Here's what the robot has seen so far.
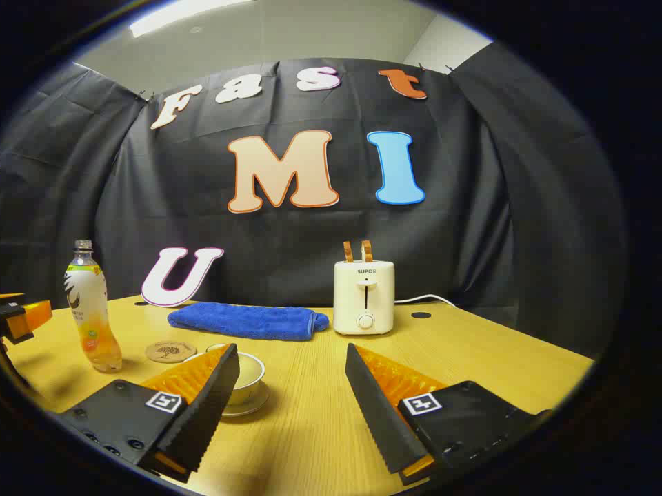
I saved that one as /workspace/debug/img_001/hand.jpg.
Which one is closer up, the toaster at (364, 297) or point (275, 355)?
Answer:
It looks like point (275, 355) is nearer.
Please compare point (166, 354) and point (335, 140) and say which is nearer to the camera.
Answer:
The closer one is point (166, 354).
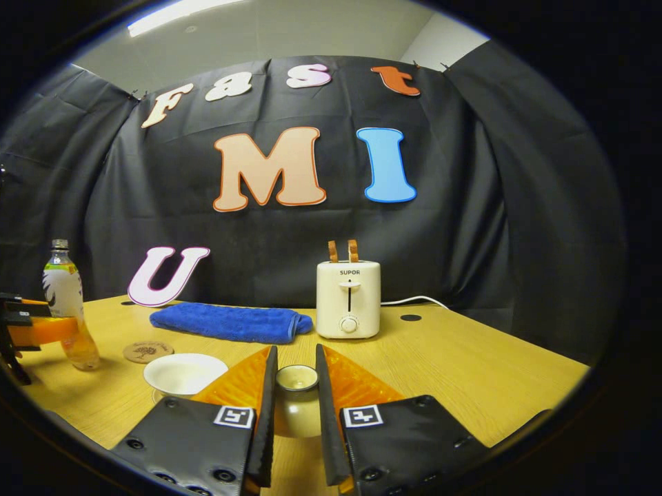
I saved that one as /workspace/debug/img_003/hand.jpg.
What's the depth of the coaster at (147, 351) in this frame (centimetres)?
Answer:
It's roughly 23.4 cm from the lens.
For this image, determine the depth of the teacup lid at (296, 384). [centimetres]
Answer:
10.5 cm or so.
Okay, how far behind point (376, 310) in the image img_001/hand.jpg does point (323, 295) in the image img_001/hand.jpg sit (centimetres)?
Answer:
30.8 cm, approximately.
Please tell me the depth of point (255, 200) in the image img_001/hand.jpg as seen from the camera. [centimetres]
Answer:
Approximately 70.4 cm.
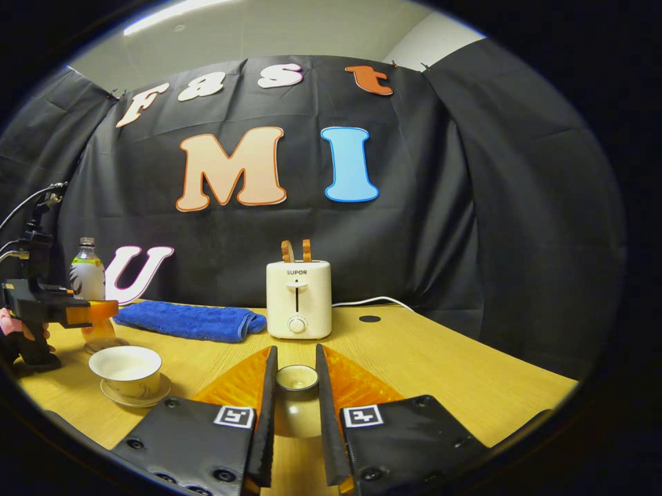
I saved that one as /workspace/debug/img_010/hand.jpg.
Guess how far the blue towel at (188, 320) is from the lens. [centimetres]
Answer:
I'd estimate 39.1 cm.
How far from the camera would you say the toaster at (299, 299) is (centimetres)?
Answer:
Around 39.6 cm.
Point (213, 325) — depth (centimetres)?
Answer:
It's 38.4 cm away.
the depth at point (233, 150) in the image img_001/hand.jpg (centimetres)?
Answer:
69.9 cm from the camera.
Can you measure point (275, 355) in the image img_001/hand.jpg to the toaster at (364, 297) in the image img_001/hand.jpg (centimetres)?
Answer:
Best guess: 21.5 cm.
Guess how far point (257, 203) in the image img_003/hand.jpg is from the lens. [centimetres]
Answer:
The camera is 68.8 cm from point (257, 203) in the image img_003/hand.jpg.
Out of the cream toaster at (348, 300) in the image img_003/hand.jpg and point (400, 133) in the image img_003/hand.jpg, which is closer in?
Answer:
The cream toaster at (348, 300) in the image img_003/hand.jpg is in front.
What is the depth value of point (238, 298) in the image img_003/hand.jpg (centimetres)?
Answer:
71.8 cm.
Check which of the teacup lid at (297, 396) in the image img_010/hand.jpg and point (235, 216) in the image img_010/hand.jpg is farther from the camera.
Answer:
Point (235, 216) in the image img_010/hand.jpg, it's more distant.
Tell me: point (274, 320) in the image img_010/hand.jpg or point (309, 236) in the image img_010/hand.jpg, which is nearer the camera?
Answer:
That would be point (274, 320) in the image img_010/hand.jpg.
